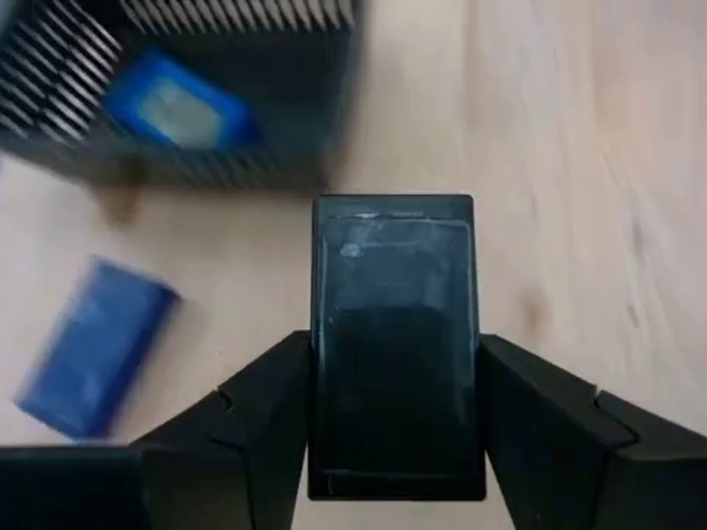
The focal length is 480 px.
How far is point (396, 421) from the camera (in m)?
0.086
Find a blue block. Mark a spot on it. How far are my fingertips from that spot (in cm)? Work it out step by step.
Where the fingertips would meet: pixel (388, 349), depth ≈ 10.9 cm
Blue block: pixel (97, 349), depth ≈ 17.5 cm
Forward = object depth − fingertip depth = 17.5 − 10.9 = 6.6 cm
Right of the fingertips ≈ -10.0 cm
Down from the fingertips ≈ 1.2 cm
Total distance = √(forward² + right² + down²) = √(6.6² + (-10.0)² + 1.2²) = 12.0 cm
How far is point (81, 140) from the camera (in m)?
0.166
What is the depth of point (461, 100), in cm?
20.0
